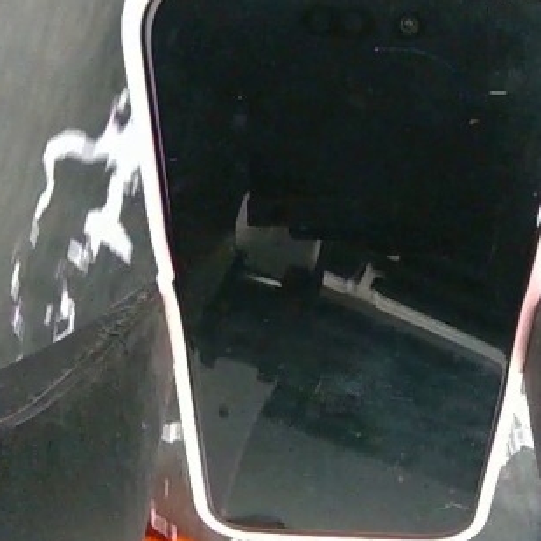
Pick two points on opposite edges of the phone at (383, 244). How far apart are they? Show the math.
Physical size ≈ 7.2 cm
Edges: (150, 236), (537, 250)
Apparent size = √((537 − 150)² + (250 − 236)²) = 387 px
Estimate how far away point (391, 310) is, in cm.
13.5
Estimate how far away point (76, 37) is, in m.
0.144
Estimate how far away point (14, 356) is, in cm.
19.0
